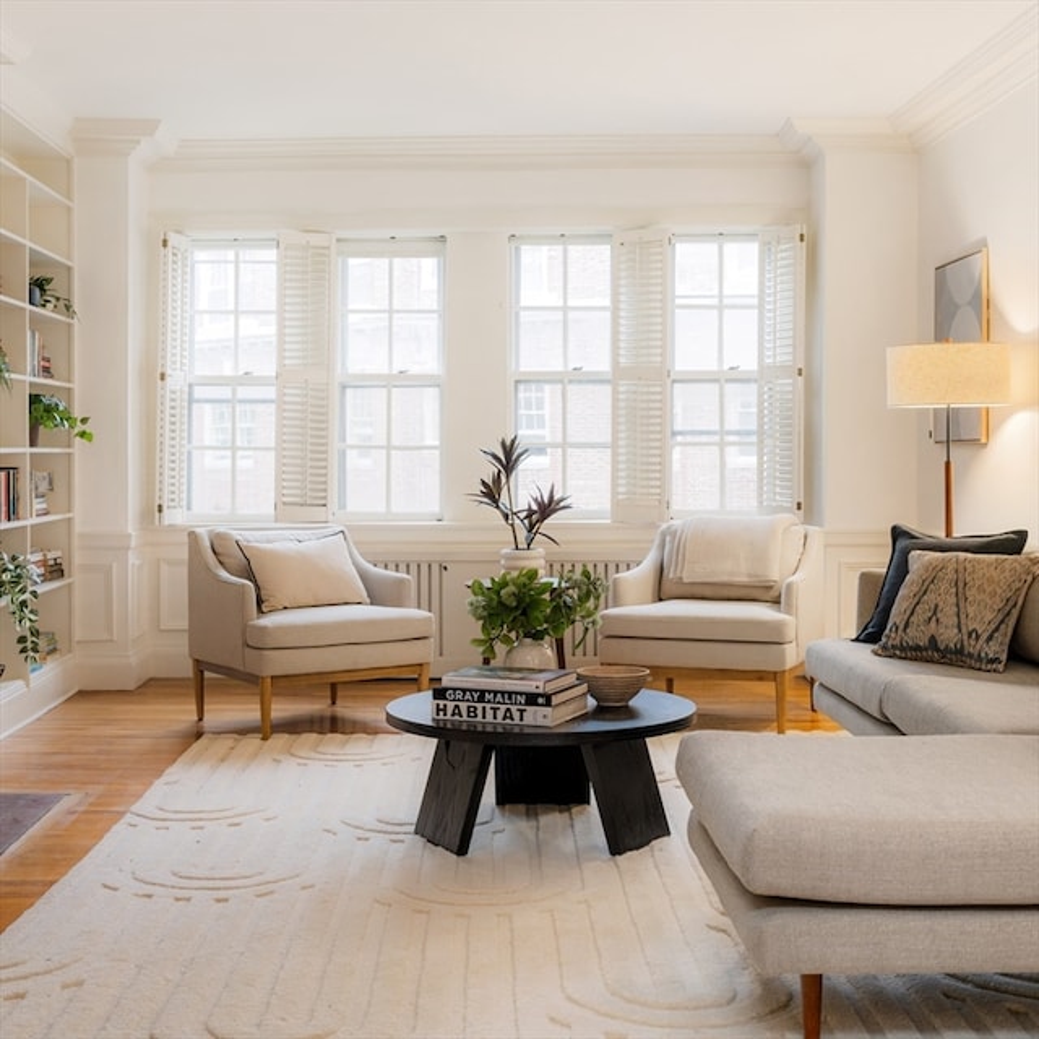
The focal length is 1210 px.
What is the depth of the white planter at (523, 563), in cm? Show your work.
Edges: (500, 561), (546, 561)
Actual size: about 21.4 cm
Apparent size = 546 - 500 = 46 px
Distance = focal length * actual size / apparent size = 1210 * 21.4 / 46 = 562.9 cm
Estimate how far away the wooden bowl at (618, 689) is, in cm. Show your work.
Edges: (577, 673), (650, 673)
Actual size: about 21.3 cm
Apparent size = 650 - 577 = 73 px
Distance = focal length * actual size / apparent size = 1210 * 21.3 / 73 = 353.1 cm
